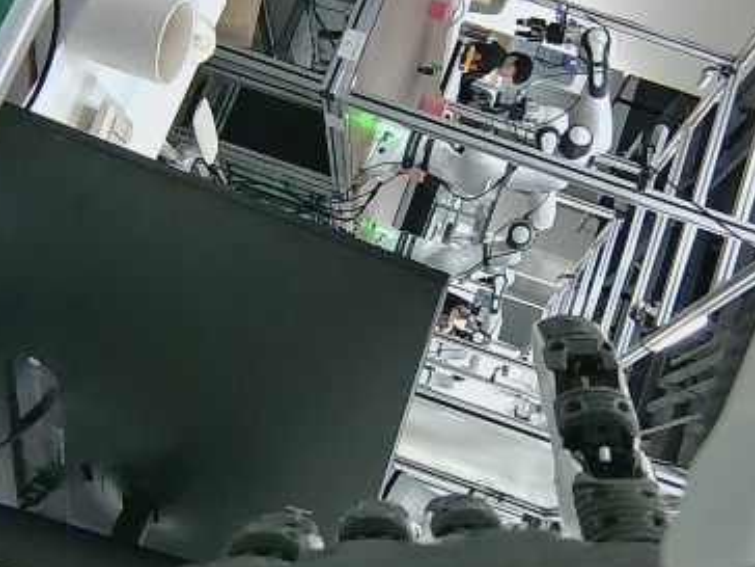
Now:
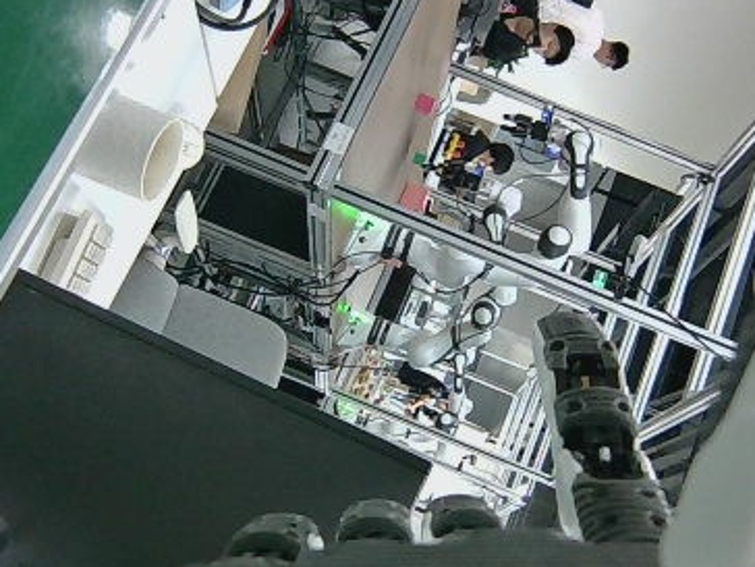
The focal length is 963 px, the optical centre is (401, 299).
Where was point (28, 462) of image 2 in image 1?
[68, 310]
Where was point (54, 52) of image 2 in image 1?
out of view
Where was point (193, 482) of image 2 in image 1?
[226, 313]
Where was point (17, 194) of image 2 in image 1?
out of view
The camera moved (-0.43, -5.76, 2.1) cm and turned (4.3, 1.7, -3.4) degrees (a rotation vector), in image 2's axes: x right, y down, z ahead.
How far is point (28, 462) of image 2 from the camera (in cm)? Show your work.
Match in image 1: (68, 310)
Lens distortion: small
With the camera's turn undone = (68, 310) rotated by (-4.3, -1.7, 3.4) degrees = (32, 362)
Disparity in y = 362 − 462 = -100 px
Pixels from centre = 362 − 299 = 63 px
Depth = (focal length × move down − pixels from centre × move ahead) ÷ disparity = (963 × (-5.76) − 63 × 2.1) ÷ (-100) = (-5546.88 − 132.3) ÷ (-100) = -5679.18 ÷ (-100) = 56.8 cm
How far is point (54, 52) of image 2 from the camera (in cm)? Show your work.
Match in image 1: out of view, so can't triangulate
Depth ≈ 23.4 cm
